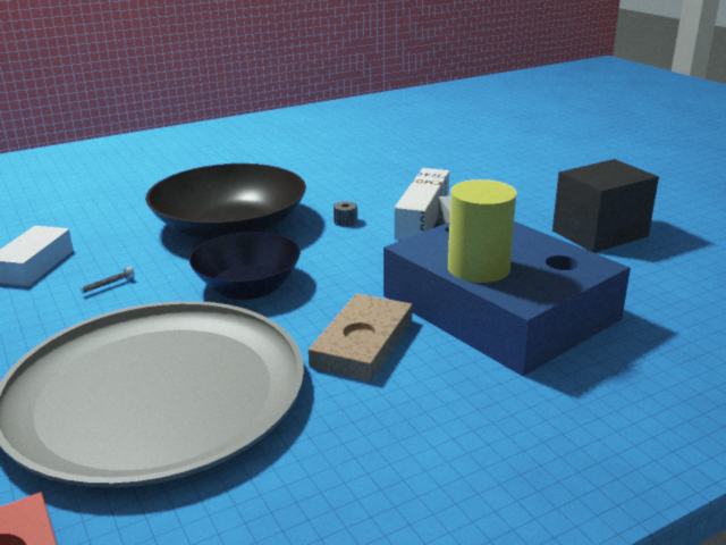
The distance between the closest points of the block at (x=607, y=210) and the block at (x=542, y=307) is 8 cm.
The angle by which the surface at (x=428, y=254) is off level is 0 deg.
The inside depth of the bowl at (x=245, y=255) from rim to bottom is 2 cm.
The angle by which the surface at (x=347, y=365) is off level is 89 deg.
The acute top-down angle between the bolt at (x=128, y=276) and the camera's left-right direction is 43 deg.
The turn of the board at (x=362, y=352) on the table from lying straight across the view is 67 deg.
